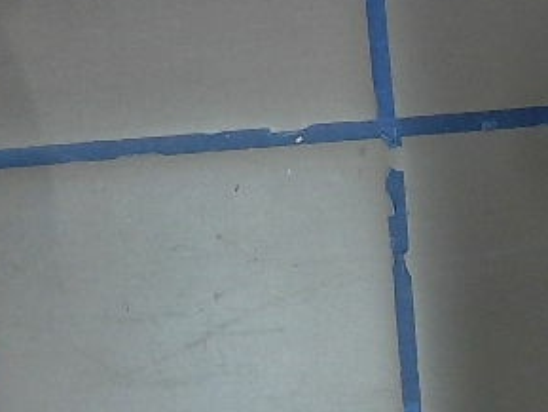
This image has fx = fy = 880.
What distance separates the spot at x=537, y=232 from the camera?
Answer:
About 462 mm
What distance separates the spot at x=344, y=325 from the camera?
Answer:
About 485 mm
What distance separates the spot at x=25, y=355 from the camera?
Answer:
About 514 mm
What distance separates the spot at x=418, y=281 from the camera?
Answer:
About 475 mm
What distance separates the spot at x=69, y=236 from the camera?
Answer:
About 501 mm
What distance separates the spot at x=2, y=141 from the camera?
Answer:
About 500 mm
